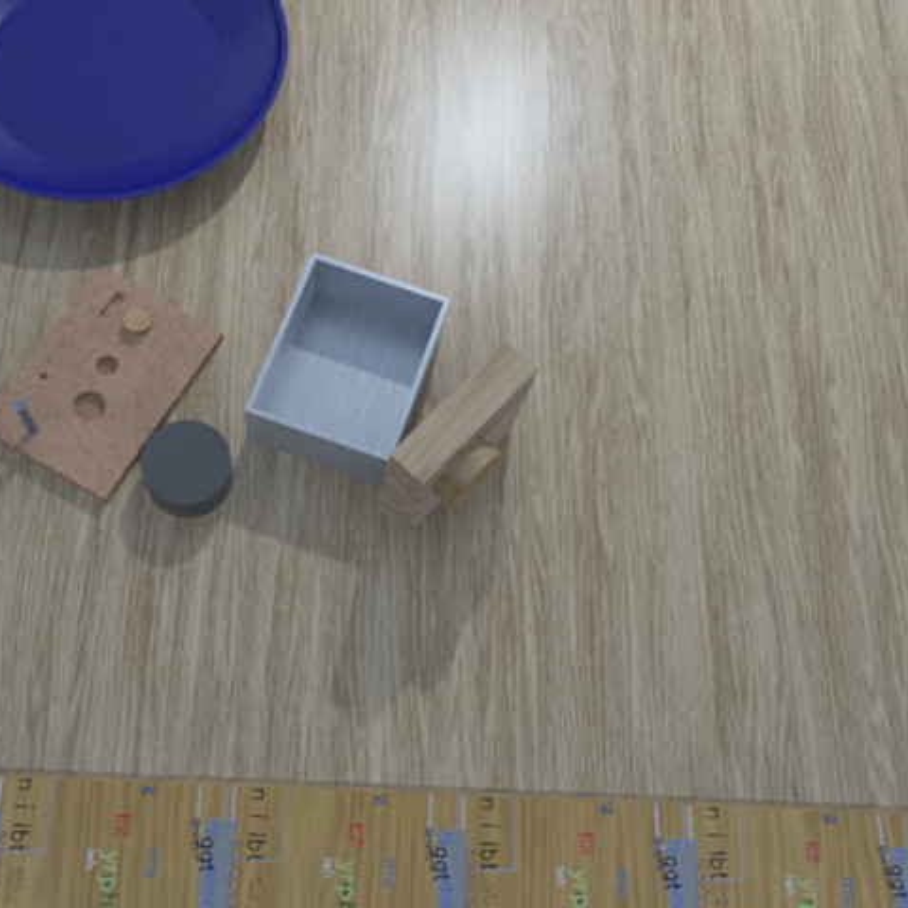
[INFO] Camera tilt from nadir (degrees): 23°
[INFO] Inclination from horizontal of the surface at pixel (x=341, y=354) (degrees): 0°
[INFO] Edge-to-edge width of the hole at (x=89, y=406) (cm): 2 cm
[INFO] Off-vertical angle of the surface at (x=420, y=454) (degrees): 90°
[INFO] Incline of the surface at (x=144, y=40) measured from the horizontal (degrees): 0°
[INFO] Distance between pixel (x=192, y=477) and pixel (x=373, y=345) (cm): 15 cm
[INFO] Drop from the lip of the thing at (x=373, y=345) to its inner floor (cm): 4 cm
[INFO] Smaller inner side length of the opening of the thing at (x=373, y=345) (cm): 8 cm
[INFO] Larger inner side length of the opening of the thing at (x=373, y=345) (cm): 10 cm
